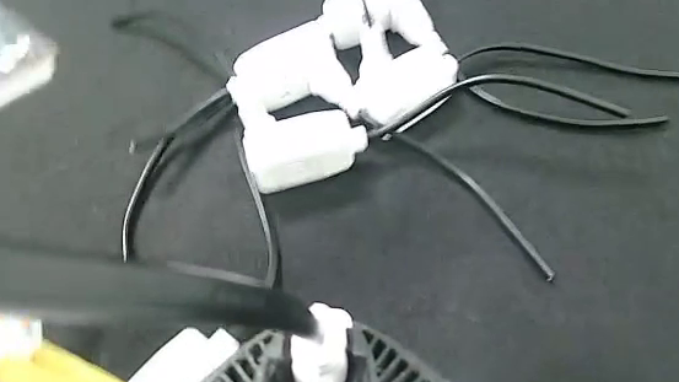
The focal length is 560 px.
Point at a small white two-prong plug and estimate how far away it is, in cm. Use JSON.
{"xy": [323, 371], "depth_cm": 12.2}
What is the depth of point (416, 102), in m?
0.279
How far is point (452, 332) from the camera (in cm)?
24.2
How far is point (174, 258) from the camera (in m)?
0.268
